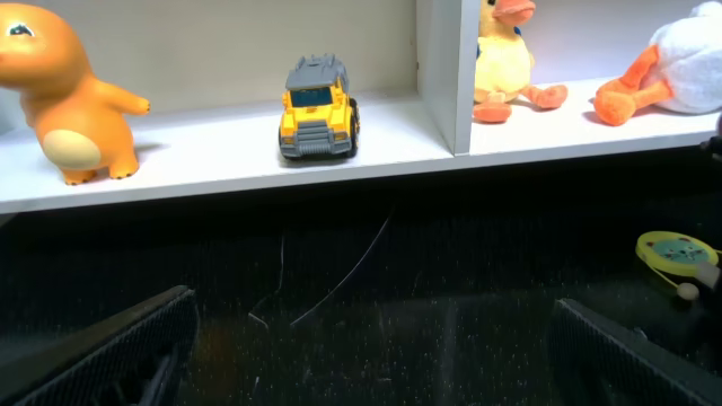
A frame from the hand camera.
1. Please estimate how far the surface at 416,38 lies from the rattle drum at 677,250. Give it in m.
0.312 m
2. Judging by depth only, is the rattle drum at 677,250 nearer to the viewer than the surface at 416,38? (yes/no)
Yes
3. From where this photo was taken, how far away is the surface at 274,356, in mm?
262 mm
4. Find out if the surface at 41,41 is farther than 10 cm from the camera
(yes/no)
Yes
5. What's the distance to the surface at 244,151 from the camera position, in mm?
338 mm
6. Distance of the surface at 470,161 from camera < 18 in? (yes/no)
Yes
